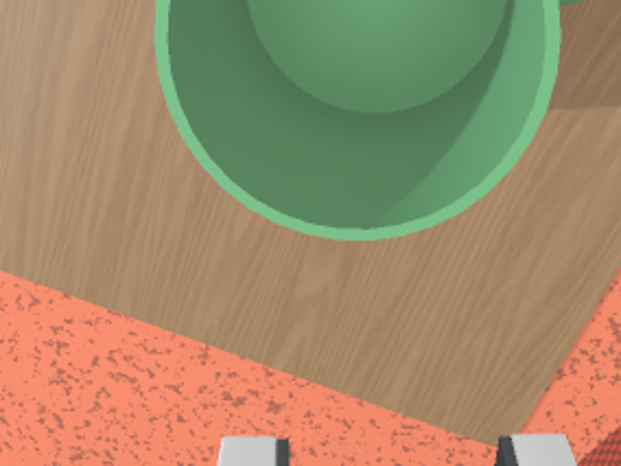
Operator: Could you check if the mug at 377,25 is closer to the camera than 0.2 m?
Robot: No
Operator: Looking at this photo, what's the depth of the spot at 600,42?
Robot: 0.282 m
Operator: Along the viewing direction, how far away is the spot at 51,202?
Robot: 0.328 m
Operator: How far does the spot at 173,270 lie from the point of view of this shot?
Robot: 0.334 m
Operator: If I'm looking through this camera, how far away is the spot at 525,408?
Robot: 0.341 m
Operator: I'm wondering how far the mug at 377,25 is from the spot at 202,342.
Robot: 0.141 m
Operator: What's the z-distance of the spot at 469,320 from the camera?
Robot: 0.328 m
